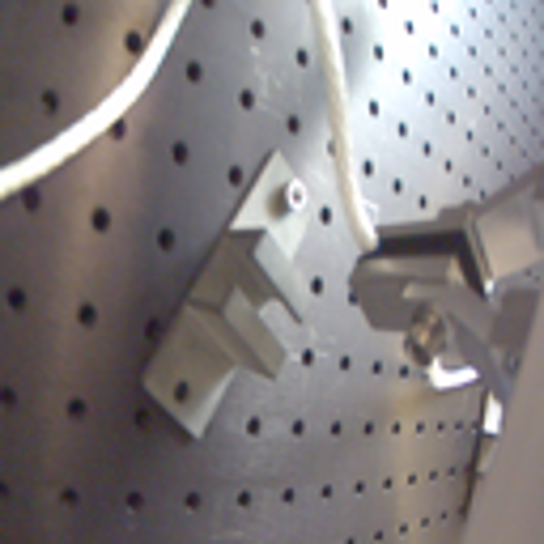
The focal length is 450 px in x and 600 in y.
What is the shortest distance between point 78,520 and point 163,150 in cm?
10.6

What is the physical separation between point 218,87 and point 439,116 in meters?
0.16

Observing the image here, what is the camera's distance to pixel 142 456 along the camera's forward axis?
15.6 cm

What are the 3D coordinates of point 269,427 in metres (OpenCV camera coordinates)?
(-0.003, 0.050, 0.191)

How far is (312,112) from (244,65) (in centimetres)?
3.9

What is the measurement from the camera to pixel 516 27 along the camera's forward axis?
0.34 metres

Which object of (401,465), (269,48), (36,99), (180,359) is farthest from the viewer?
(401,465)

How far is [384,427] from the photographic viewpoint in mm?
239

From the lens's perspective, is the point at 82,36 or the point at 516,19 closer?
the point at 82,36

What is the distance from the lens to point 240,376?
181 millimetres

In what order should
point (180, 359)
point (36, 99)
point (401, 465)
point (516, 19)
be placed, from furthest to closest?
point (516, 19)
point (401, 465)
point (180, 359)
point (36, 99)

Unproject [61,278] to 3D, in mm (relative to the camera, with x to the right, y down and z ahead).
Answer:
(-71, 1, 137)

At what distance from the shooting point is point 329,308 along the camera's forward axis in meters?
0.21

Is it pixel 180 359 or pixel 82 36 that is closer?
pixel 82 36

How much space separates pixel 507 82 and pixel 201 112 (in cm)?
28.6

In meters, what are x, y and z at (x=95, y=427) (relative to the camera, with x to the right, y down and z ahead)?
(-0.063, 0.040, 0.145)

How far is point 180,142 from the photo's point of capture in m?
0.16

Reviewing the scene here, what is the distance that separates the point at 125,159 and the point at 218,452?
9.4cm

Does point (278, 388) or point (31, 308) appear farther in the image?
point (278, 388)

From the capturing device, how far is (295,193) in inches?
7.38

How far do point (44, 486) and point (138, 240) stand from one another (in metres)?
0.07

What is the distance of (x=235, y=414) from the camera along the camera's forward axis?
180 millimetres

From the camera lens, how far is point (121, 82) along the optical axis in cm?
14.5
